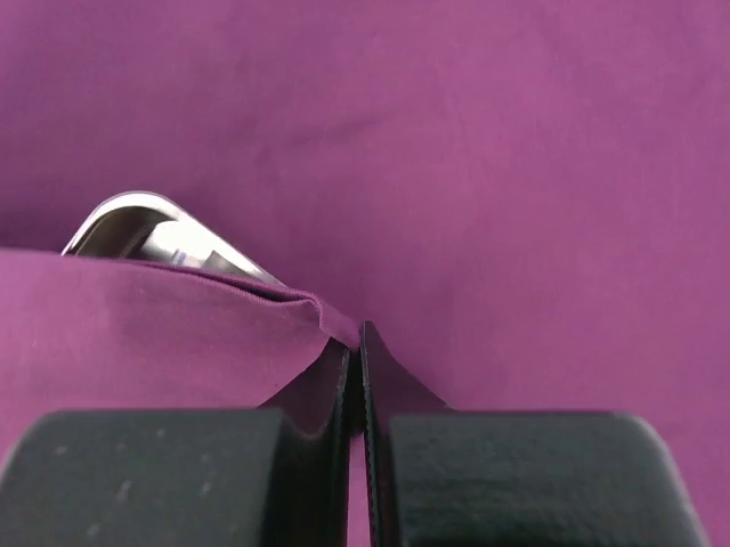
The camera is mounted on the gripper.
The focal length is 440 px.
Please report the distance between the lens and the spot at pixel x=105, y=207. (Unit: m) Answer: Estimated at 0.218 m.
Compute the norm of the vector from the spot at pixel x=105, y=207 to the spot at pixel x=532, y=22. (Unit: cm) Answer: It's about 26.4 cm.
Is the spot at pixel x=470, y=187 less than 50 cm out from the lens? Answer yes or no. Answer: Yes.
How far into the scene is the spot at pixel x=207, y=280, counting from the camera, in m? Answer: The camera is 0.157 m from the spot at pixel x=207, y=280.
